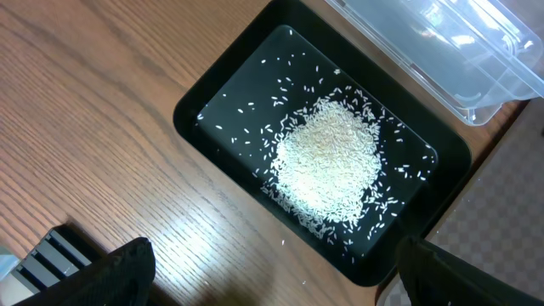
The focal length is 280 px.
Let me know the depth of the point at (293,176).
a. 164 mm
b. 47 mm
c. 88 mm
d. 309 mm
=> d.
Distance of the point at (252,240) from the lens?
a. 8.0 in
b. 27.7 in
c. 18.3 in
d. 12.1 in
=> d.
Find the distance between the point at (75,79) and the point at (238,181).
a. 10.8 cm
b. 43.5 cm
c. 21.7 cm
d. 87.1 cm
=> c.
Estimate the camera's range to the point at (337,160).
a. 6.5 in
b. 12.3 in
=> b.
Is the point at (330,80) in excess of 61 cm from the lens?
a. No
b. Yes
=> a.
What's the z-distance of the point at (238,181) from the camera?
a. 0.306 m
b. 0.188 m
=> a.
